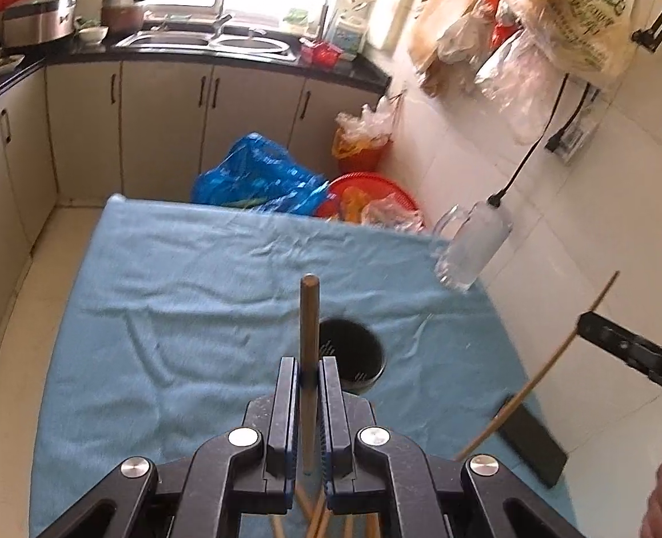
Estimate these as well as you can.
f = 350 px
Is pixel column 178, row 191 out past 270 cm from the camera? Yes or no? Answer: no
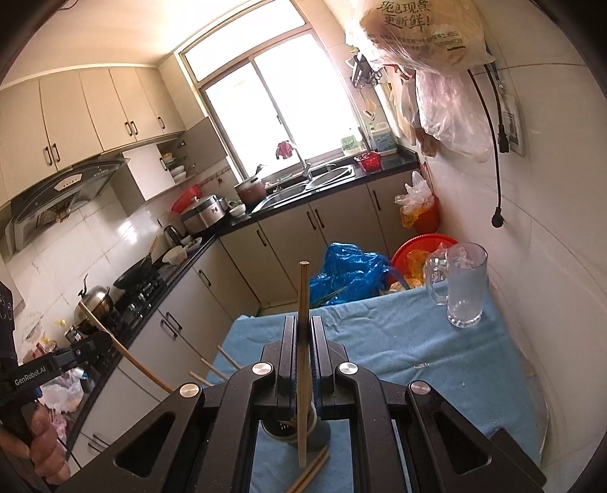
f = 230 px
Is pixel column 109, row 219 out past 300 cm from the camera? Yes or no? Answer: no
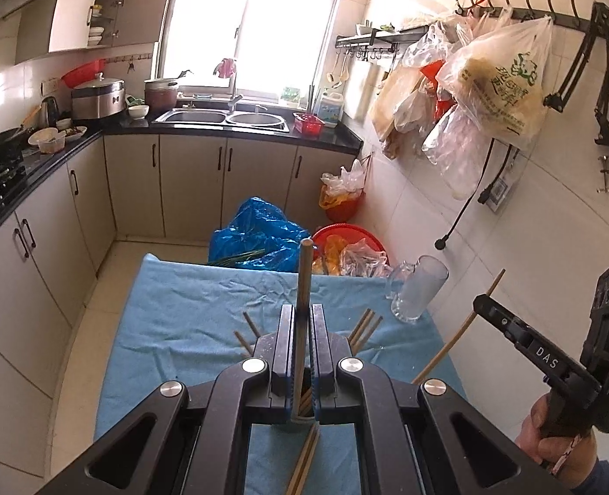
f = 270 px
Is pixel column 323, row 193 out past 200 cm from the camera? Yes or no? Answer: no
